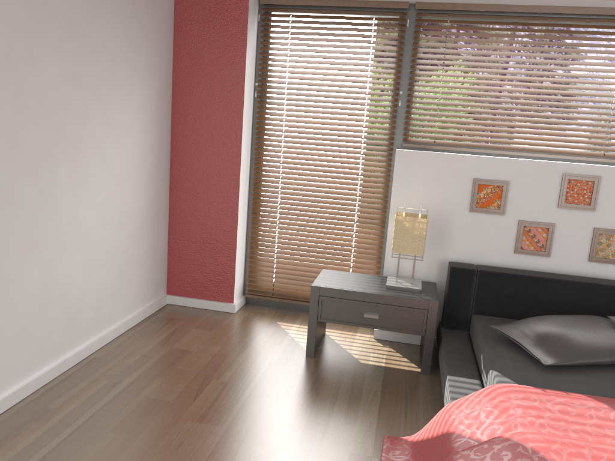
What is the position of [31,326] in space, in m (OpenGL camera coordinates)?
(-1.25, -0.44, -2.41)

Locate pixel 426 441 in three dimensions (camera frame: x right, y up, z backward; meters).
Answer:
(0.47, -0.83, -2.11)

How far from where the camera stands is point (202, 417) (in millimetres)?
2340

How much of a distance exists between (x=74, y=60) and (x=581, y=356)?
8.85 ft

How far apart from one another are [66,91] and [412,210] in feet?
6.18

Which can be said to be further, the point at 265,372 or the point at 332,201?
the point at 332,201

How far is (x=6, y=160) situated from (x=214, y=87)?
1.58 metres

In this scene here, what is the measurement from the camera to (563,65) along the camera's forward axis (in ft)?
10.7

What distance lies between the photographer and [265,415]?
239cm

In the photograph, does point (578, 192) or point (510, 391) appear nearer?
point (510, 391)

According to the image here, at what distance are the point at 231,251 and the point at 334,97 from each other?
4.06 feet

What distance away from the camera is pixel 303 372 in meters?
2.85

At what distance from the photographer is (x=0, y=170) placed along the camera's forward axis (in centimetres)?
213

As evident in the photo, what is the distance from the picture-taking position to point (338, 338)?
3.37 meters

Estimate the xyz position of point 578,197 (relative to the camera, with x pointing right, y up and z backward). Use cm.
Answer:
(154, 19, -304)

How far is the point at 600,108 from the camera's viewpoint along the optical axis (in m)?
3.19

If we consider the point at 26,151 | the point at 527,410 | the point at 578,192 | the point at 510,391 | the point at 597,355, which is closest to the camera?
the point at 527,410

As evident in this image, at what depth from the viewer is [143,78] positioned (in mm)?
3147

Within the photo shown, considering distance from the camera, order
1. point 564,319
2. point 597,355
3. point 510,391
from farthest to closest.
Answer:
point 564,319 > point 597,355 > point 510,391

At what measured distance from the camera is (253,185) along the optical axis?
3.70m

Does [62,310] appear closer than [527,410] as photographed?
No

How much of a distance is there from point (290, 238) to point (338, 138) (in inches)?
29.7

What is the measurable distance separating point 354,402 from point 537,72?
224 cm
